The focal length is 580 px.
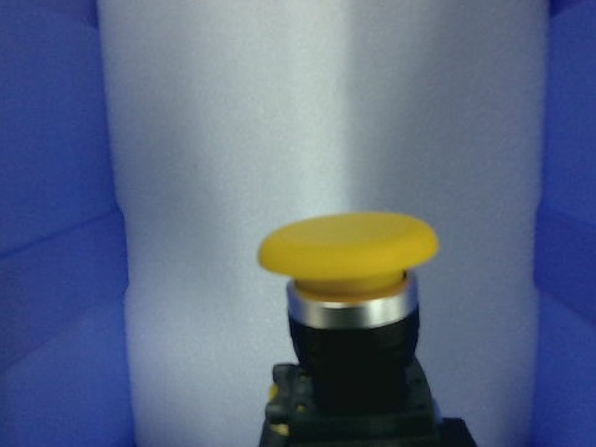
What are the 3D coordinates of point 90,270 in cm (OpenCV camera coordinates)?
(-7.6, 1.7, 21.5)

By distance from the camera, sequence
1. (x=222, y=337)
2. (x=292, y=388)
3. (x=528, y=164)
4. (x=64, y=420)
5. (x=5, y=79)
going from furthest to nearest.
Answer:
(x=222, y=337), (x=528, y=164), (x=64, y=420), (x=5, y=79), (x=292, y=388)

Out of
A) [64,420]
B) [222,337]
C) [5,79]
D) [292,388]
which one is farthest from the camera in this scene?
[222,337]

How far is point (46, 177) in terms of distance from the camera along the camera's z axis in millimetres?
190

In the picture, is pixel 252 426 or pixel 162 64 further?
pixel 252 426

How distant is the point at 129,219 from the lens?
0.808ft

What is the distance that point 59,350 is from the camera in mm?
194

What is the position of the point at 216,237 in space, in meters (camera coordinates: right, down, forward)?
(-0.034, 0.006, 0.246)

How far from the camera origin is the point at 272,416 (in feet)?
0.442

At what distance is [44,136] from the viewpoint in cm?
18.9

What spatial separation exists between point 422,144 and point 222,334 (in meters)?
0.116

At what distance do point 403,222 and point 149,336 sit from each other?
6.04 inches

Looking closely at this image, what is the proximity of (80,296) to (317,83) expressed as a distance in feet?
0.395

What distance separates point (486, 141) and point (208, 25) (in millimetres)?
120

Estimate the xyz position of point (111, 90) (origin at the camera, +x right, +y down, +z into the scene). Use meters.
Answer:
(-0.075, -0.053, 0.239)

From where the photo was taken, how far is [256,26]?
232 mm

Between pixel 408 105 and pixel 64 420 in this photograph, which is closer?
pixel 64 420

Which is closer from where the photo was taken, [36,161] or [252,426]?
[36,161]

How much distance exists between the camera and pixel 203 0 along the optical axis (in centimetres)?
23.2

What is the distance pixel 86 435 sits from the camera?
0.212 m

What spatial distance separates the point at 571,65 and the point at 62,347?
20.1 cm

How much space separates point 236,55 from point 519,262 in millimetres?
143

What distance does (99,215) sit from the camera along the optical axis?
229mm
